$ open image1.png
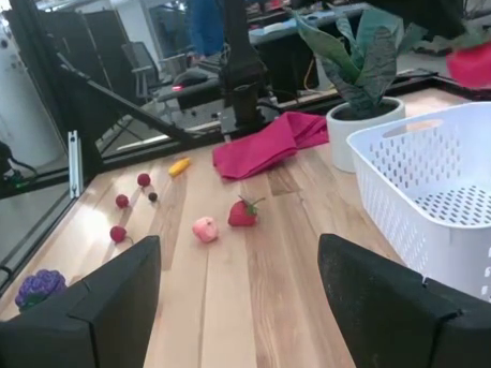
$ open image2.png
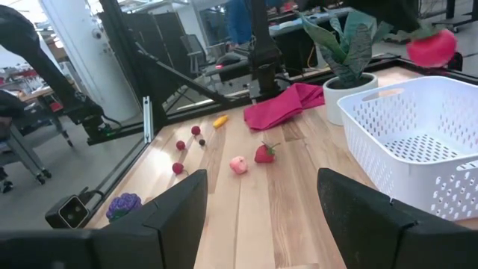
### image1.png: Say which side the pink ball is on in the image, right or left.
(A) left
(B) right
B

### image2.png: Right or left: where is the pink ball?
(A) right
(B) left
A

